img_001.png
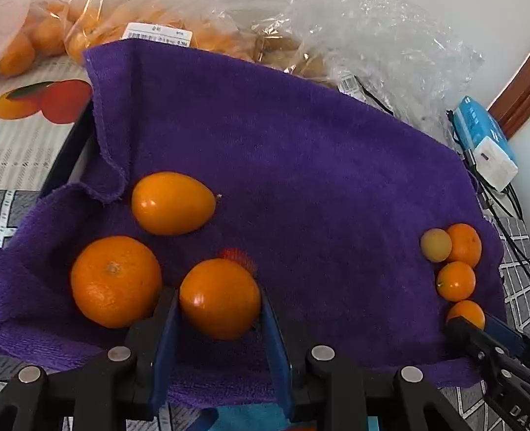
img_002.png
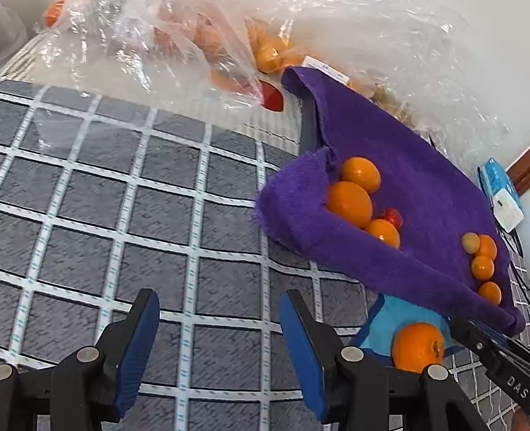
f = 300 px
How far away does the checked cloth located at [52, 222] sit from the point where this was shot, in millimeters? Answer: ~134 millimeters
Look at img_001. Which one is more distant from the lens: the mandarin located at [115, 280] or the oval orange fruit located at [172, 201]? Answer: the oval orange fruit
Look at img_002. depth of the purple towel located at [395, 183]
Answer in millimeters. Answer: ~308 millimeters
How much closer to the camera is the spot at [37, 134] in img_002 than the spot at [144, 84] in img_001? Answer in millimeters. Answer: 32 millimeters
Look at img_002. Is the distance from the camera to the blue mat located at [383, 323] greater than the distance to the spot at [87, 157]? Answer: yes
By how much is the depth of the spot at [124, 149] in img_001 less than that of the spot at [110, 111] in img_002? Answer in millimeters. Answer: 26 millimeters
